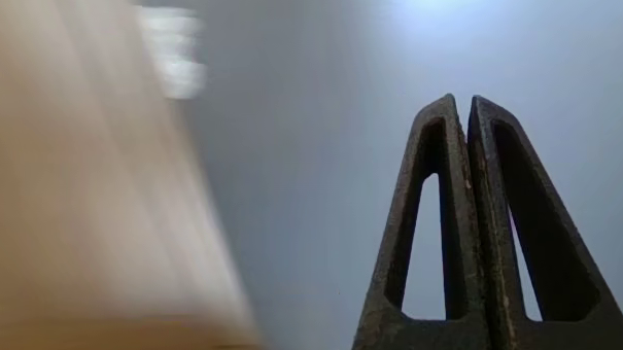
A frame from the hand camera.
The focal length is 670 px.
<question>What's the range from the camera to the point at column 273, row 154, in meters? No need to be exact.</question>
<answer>0.65 meters</answer>
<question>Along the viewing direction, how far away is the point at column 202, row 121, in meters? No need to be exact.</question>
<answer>0.63 meters</answer>
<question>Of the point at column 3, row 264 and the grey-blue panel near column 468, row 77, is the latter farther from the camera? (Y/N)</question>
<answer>N</answer>
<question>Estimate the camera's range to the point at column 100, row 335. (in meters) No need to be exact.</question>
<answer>1.09 meters</answer>
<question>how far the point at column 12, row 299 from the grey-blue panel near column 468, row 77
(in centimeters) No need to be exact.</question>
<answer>76 centimeters</answer>
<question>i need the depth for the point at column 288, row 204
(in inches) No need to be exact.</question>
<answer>28 inches</answer>
